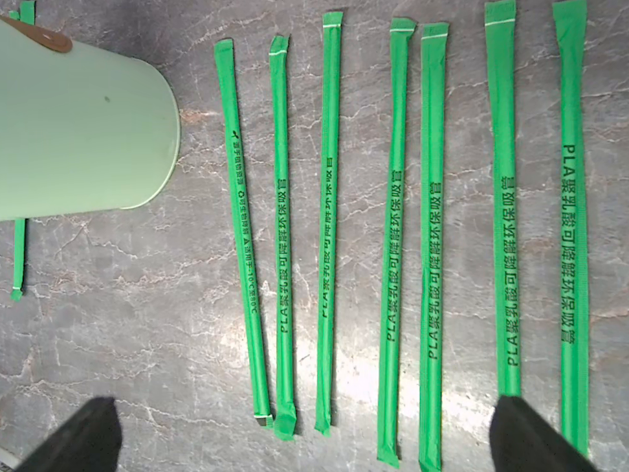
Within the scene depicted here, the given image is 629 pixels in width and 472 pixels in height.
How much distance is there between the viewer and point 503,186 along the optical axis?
0.736ft

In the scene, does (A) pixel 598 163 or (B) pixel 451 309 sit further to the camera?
(B) pixel 451 309

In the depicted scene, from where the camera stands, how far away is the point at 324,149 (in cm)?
25.8

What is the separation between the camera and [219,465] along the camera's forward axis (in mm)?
318

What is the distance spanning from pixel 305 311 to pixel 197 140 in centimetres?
13.0

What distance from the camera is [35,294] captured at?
0.37 meters

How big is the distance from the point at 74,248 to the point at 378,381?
10.08 inches

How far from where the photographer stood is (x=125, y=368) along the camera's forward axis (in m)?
0.34

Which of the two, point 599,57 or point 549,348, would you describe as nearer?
point 599,57

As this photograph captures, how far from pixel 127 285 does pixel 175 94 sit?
139mm

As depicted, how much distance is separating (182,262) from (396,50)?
0.20 metres

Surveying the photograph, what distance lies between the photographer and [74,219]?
346 millimetres

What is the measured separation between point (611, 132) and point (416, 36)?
105mm

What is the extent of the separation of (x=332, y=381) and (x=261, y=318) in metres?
0.06

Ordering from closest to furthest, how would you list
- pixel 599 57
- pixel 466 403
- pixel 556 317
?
pixel 599 57 → pixel 556 317 → pixel 466 403

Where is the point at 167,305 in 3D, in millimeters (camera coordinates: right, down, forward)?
(-106, 44, 320)

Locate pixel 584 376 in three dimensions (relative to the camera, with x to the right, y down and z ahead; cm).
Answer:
(13.0, 6.1, 22.5)

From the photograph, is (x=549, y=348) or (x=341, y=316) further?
(x=341, y=316)

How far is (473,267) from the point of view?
0.24 meters

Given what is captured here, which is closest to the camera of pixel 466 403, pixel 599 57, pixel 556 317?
pixel 599 57

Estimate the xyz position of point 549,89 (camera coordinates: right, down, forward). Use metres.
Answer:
(0.117, -0.069, 0.214)

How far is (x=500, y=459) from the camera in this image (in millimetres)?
94

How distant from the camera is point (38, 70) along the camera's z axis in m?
0.20
